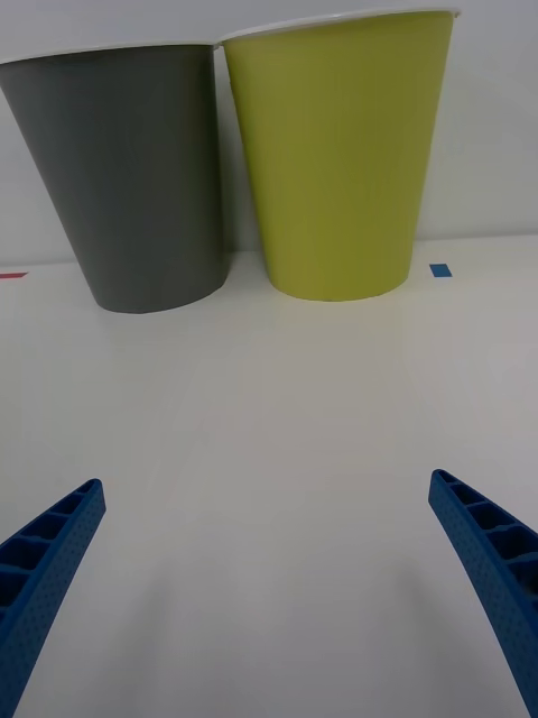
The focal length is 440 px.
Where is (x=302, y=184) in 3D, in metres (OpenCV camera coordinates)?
(0.030, -0.153, 0.383)

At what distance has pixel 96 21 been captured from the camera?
0.46 metres

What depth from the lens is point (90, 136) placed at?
35.6 cm

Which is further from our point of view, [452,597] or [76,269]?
[76,269]

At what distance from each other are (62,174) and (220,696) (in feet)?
1.31

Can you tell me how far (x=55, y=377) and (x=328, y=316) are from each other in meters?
0.25

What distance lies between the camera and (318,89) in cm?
33.1

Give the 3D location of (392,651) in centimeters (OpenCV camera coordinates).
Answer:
(5.1, 11.7, 17.5)

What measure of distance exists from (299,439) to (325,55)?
0.28 m

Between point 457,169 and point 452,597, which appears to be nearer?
point 452,597

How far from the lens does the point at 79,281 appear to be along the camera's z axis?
566mm

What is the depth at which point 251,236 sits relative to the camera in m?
0.58

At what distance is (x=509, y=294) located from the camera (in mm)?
422

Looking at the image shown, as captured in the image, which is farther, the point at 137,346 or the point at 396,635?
the point at 137,346

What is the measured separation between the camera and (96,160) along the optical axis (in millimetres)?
370

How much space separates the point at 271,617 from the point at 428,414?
0.537 ft

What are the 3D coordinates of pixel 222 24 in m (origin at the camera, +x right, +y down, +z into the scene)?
(-0.047, -0.353, 0.457)

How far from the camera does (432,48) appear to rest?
33.1 cm

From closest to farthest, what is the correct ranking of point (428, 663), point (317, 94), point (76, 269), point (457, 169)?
1. point (428, 663)
2. point (317, 94)
3. point (457, 169)
4. point (76, 269)

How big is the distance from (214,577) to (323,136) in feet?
1.07

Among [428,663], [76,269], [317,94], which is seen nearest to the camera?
[428,663]

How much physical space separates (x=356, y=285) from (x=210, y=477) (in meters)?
0.25

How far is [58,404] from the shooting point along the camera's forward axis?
1.114 feet
